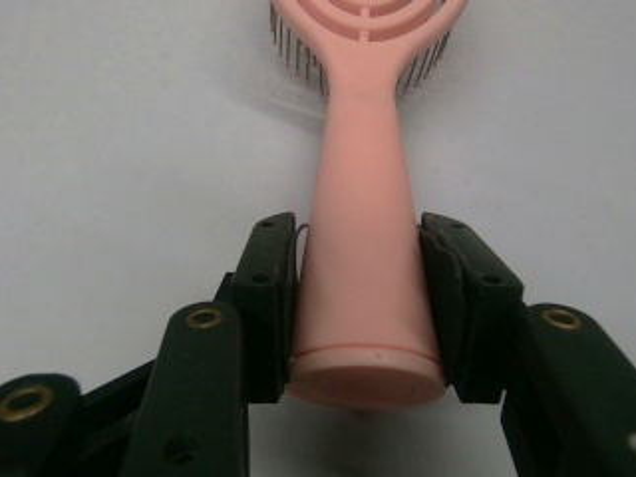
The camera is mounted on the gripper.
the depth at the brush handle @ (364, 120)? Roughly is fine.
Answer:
11 cm
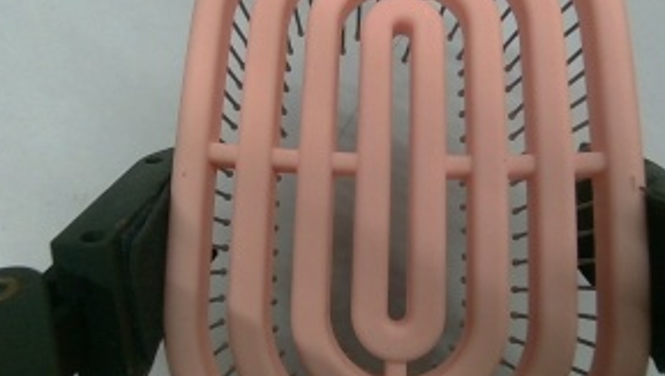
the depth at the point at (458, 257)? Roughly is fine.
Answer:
13 cm
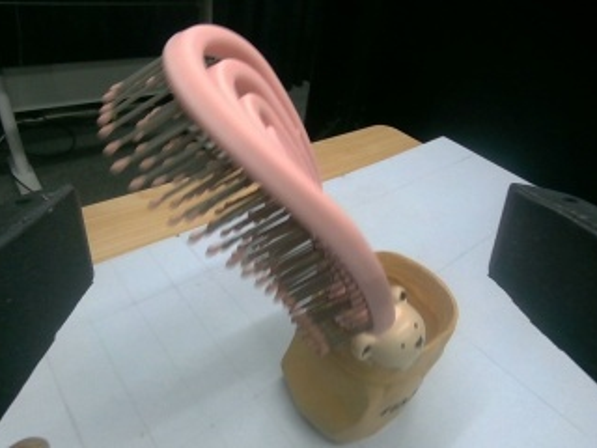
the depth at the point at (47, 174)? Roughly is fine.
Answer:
148 cm
